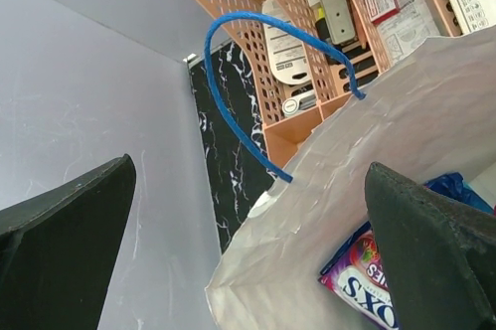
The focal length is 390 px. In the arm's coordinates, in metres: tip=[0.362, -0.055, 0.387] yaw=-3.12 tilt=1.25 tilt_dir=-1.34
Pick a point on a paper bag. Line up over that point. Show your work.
Paper bag: pixel (479, 100)
Where the gripper would land: (428, 220)
Offset right in the image ≈ 0.076 m
Offset up in the image ≈ 0.081 m
Image right, in the arm's axes = (cos(yaw), sin(yaw)) = (cos(-3.12), sin(-3.12)) = (-1.000, -0.022)
Image up, in the arm's axes = (-sin(yaw), cos(yaw)) = (0.022, -1.000)
Move = offset right × image right + offset up × image up = 0.076 × (-1.000, -0.022) + 0.081 × (0.022, -1.000) = (-0.074, -0.083) m
Target = tip + move = (0.362, -0.055) + (-0.074, -0.083) = (0.288, -0.138) m
Distance to move = √((-0.074)² + (-0.083)²) = 0.111 m
Lined up before moving (within 0.02 m)? 0.111 ≥ 0.02, so no
